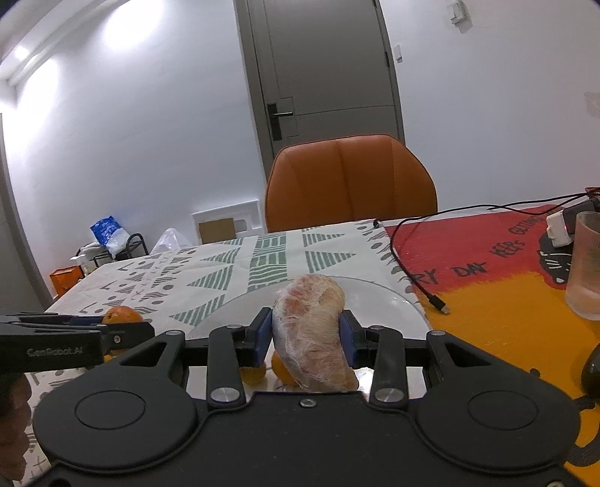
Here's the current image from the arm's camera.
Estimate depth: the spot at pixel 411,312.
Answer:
It's 216 millimeters away.
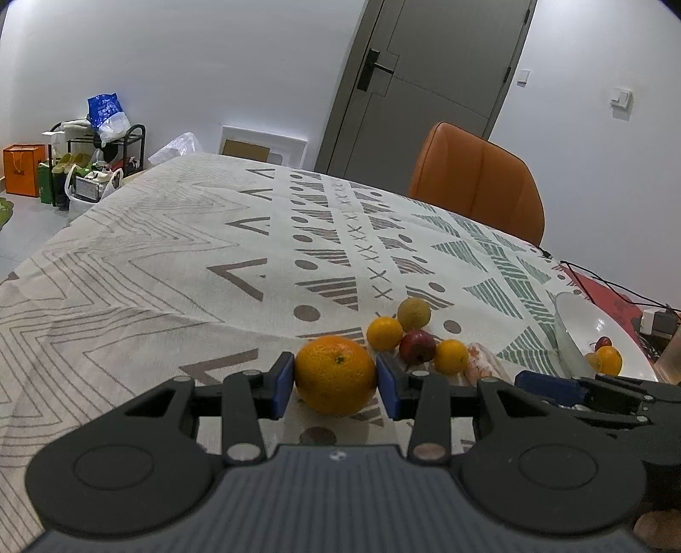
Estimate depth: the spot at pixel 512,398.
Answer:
It's 81 millimeters away.
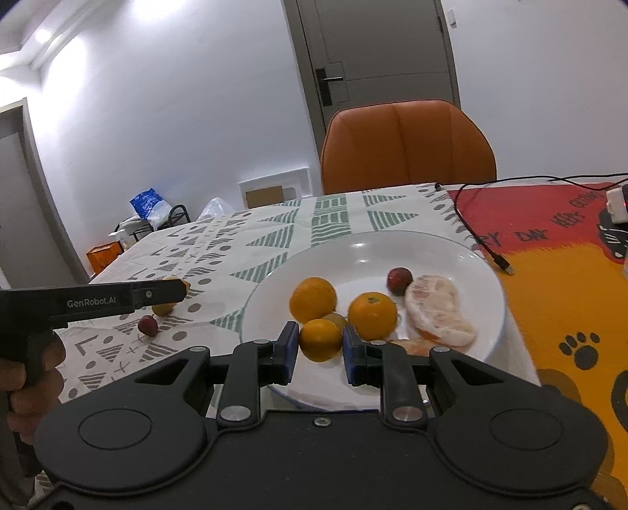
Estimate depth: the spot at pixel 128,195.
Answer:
It's 1885 millimeters away.
